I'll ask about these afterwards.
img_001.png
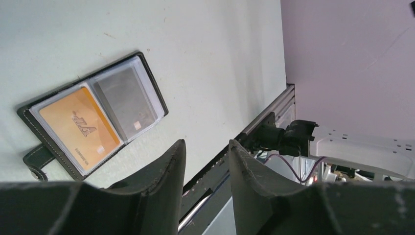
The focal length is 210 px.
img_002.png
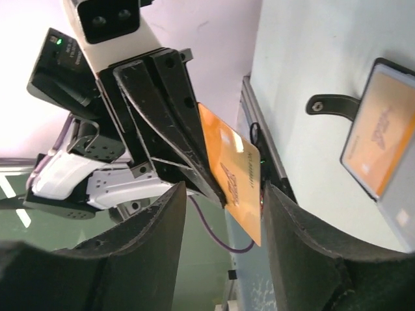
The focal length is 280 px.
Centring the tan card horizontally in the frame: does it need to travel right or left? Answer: left
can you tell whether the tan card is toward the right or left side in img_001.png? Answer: left
